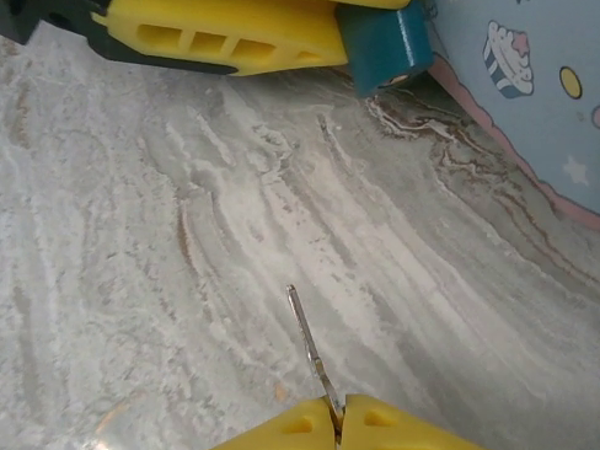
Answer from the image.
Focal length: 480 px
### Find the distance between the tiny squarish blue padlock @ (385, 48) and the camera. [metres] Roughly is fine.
0.11 metres.

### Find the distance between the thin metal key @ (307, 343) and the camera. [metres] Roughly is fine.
0.13 metres.

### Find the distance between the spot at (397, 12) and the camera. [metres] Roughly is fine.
0.11 metres.

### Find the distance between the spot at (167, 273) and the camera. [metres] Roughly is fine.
0.15 metres.

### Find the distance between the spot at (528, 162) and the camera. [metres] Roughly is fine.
0.11 metres.

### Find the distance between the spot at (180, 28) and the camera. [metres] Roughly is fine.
0.12 metres.

